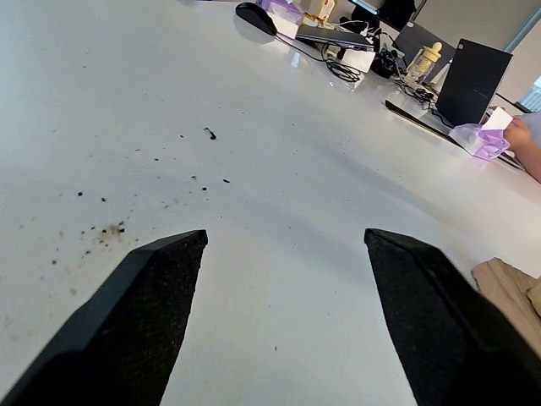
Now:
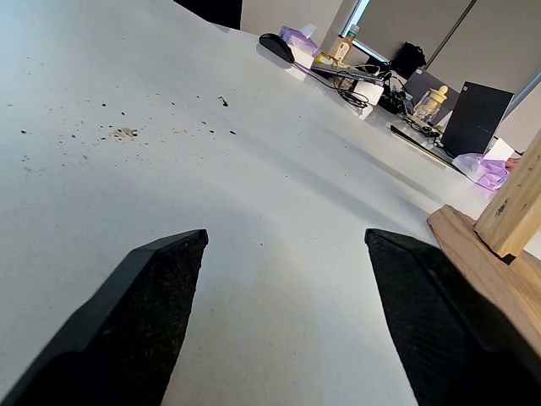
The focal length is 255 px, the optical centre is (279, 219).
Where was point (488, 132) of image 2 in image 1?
[485, 97]
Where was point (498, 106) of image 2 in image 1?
[496, 67]
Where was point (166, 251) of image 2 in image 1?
on the gripper
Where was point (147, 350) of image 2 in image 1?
on the gripper
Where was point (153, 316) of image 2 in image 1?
on the gripper
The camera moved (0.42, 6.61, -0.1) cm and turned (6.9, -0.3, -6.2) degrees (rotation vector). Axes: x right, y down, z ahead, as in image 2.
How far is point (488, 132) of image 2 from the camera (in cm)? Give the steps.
Match in image 1: (485, 97)
Lens distortion: small
With the camera's turn undone = (485, 97) rotated by (-6.9, 0.3, 6.2) degrees = (488, 154)
Shift in y = 154 − 132 = 22 px
Pixels from centre = 154 − 219 = -65 px
Depth = (focal length × move down − pixels from centre × move ahead) / shift = (255 × 6.61 − (-65) × (-0.1)) / 22 = (1685.55 − 6.5) / 22 = 1679.05 / 22 = 76.3 cm
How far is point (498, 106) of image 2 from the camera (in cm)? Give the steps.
Match in image 1: (496, 67)
Lens distortion: small
With the camera's turn undone = (496, 67) rotated by (-6.9, 0.3, 6.2) degrees = (499, 128)
Shift in y = 128 − 106 = 22 px
Pixels from centre = 128 − 219 = -91 px
Depth = (focal length × move down − pixels from centre × move ahead) / shift = (255 × 6.61 − (-91) × (-0.1)) / 22 = (1685.55 − 9.1) / 22 = 1676.45 / 22 = 76.2 cm
